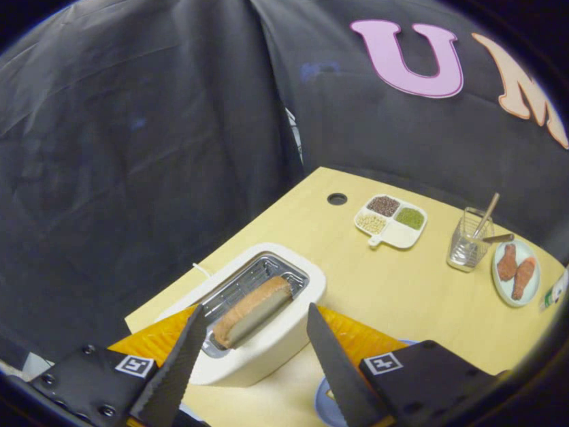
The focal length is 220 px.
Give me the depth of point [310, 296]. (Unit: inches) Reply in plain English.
About 8.3 inches.
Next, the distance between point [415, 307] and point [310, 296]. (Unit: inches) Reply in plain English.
About 10.4 inches, straight-line.
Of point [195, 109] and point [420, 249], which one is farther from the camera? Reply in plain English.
The more distant is point [195, 109].
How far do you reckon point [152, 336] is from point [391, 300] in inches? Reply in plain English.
I get 15.4 inches.
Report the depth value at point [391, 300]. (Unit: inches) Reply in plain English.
Estimated at 13.7 inches.
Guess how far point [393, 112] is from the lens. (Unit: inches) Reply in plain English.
Looks like 20.2 inches.
